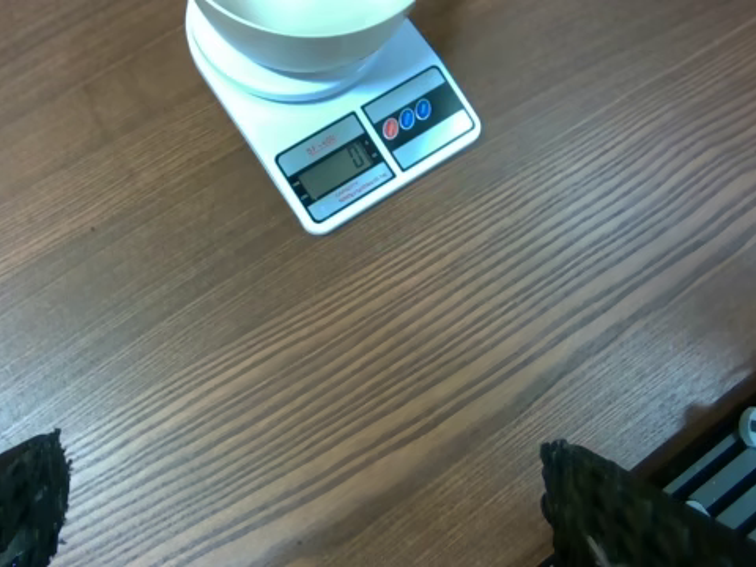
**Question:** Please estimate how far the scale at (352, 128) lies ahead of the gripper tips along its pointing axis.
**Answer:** In the gripper's forward direction, the gap from the tips to the scale at (352, 128) measures 12 inches.

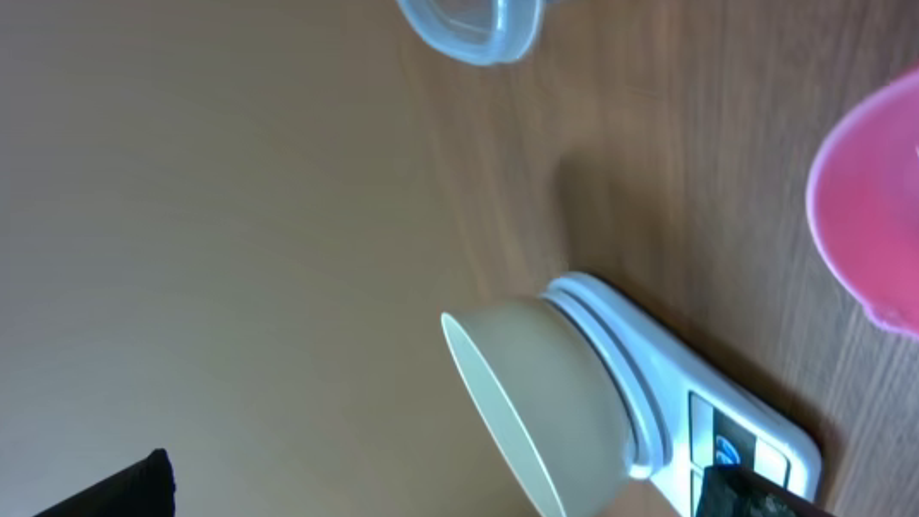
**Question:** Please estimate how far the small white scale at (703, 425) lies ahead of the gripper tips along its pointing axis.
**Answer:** In the gripper's forward direction, the gap from the tips to the small white scale at (703, 425) measures 6 inches.

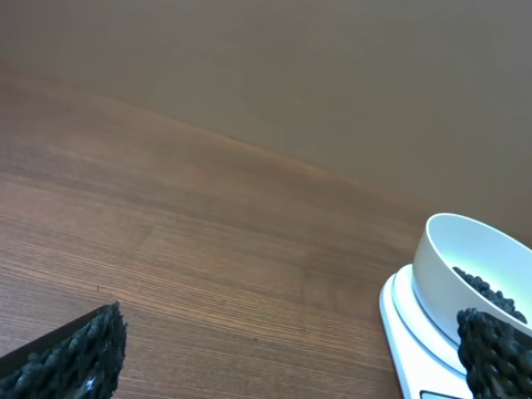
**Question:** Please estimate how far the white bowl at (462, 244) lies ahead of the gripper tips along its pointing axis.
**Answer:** In the gripper's forward direction, the gap from the tips to the white bowl at (462, 244) measures 11 inches.

